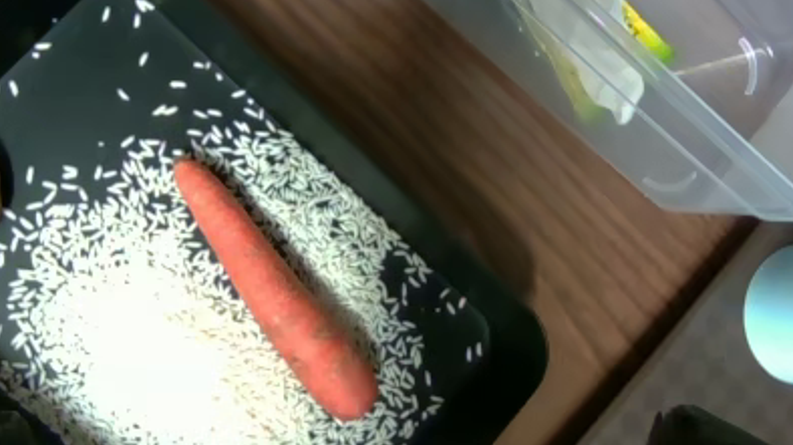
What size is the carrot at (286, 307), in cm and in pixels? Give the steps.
Real size ≈ 13.5 cm
Edge pixels: (177, 162), (365, 411)
Apparent size = √((365 − 177)² + (411 − 162)²) = 312 px
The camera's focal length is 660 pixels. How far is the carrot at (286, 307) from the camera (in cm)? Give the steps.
Depth = focal length × real size ÷ apparent size = 660 × 13.5 ÷ 312 = 28.6 cm
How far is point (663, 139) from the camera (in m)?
0.28
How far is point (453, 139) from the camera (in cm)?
32.3
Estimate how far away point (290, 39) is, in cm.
30.8
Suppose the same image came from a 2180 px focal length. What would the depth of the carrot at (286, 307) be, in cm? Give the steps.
Depth = focal length × real size ÷ apparent size = 2180 × 13.5 ÷ 312 = 94.3 cm
